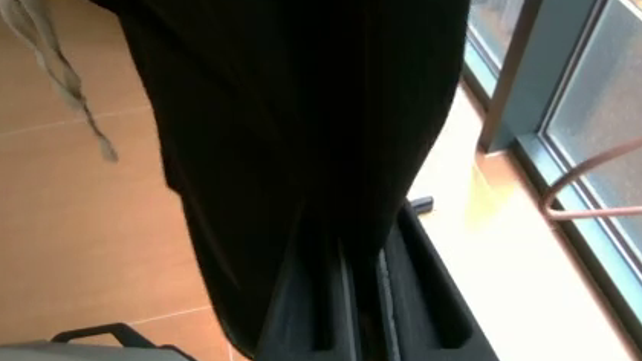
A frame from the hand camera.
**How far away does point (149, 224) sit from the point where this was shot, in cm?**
143

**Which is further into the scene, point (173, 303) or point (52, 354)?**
point (173, 303)

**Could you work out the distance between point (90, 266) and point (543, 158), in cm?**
137

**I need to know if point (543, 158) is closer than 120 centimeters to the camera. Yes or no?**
no

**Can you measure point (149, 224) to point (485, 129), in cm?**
108

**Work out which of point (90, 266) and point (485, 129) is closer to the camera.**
point (90, 266)

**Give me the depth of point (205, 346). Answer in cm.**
120

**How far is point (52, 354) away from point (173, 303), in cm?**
36

